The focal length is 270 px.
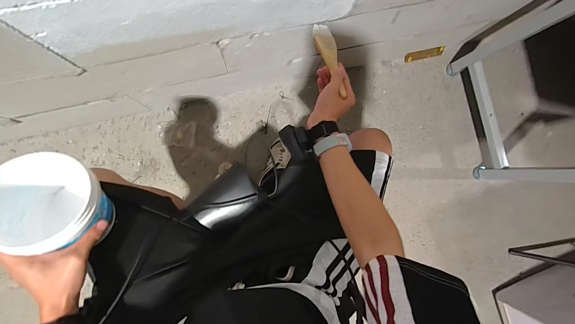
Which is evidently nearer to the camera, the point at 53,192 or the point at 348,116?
the point at 53,192

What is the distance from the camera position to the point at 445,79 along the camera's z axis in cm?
113.0

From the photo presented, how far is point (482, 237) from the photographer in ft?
3.708

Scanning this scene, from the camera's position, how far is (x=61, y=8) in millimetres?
394

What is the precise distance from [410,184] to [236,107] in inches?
28.19

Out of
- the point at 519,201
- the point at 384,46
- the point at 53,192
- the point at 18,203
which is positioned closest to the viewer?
the point at 18,203

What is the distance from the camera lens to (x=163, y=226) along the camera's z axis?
48.4cm

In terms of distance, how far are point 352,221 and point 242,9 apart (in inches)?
16.89

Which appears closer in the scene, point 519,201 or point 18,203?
point 18,203

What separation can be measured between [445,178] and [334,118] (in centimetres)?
87.4

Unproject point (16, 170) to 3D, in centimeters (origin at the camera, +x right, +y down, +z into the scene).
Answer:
(-36.7, 1.1, 36.9)

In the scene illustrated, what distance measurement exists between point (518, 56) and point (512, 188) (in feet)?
1.785

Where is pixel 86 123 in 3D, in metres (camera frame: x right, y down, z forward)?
(-0.655, -0.126, 0.887)

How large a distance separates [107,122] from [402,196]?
3.557 feet

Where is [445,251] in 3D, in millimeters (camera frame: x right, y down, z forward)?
(597, 339, 1028)

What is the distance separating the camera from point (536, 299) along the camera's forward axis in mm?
1249

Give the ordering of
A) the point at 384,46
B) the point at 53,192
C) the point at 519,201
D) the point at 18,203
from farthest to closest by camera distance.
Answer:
1. the point at 519,201
2. the point at 384,46
3. the point at 53,192
4. the point at 18,203

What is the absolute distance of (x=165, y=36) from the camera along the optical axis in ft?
1.730

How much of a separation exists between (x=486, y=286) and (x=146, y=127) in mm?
1471

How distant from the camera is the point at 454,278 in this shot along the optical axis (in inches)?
12.90

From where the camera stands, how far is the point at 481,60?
0.997 m

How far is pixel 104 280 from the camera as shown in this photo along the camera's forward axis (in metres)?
0.433

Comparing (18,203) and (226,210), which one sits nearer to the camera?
(18,203)
